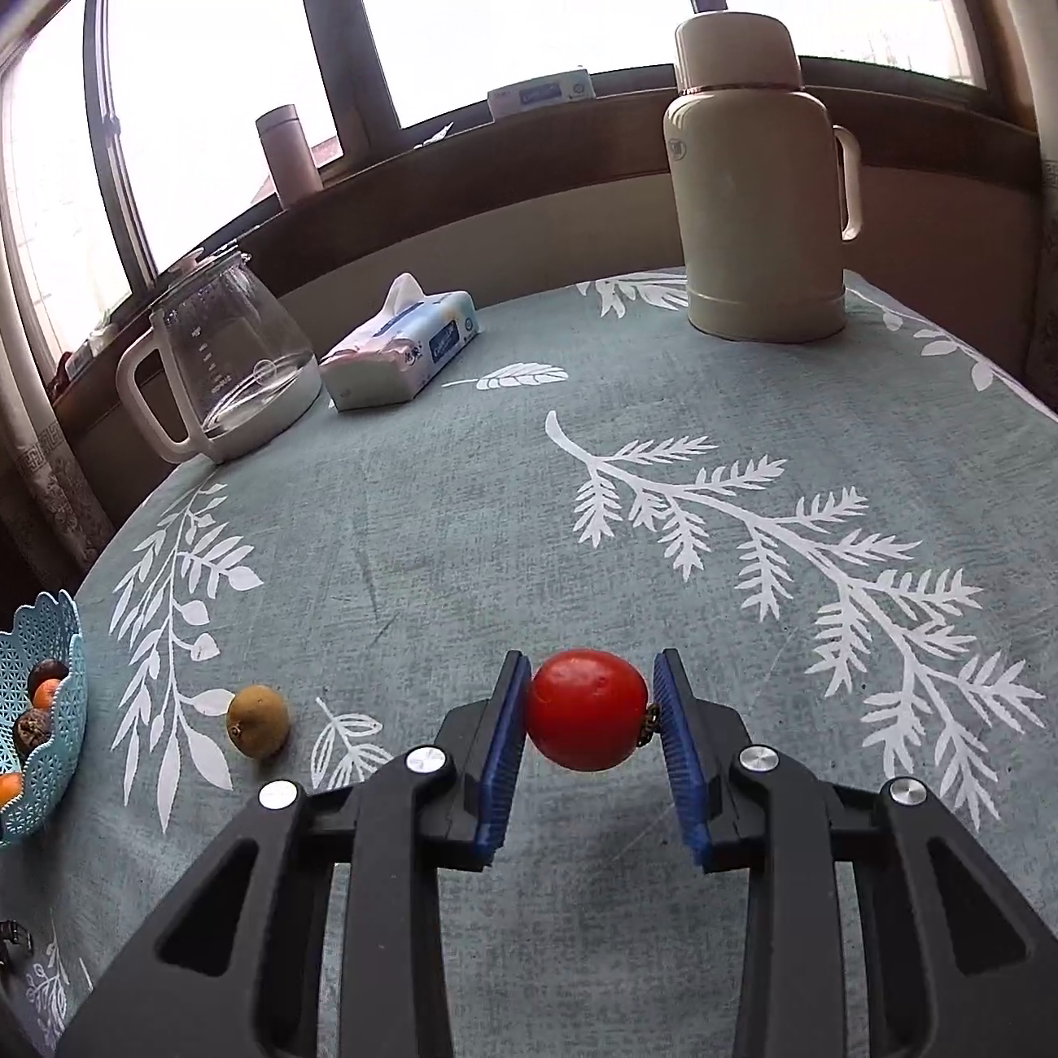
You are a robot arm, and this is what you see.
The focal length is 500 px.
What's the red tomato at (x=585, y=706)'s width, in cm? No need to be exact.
About 3 cm.
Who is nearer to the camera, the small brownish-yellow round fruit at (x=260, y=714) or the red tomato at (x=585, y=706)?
The red tomato.
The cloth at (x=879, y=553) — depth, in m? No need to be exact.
About 0.16 m.
